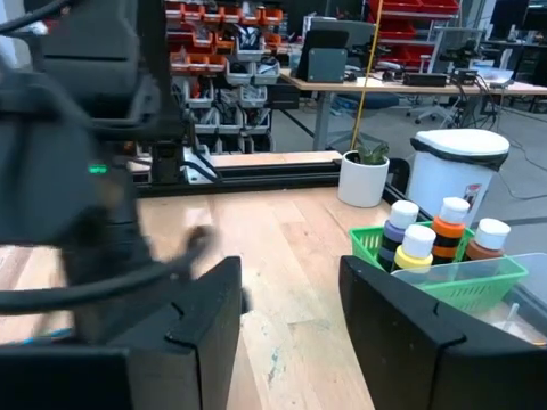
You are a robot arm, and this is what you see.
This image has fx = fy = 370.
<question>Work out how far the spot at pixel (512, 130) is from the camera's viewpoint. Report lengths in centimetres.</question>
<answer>It's about 439 centimetres away.</answer>
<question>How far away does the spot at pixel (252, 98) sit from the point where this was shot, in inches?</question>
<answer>The depth is 85 inches.</answer>
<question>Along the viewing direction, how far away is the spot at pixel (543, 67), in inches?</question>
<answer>Roughly 210 inches.</answer>
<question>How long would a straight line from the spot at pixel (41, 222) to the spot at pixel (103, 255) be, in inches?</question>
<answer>Straight line: 3 inches.</answer>
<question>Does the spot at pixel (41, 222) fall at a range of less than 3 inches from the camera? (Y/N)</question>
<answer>N</answer>
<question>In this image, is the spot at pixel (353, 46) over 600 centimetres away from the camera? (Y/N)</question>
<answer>N</answer>
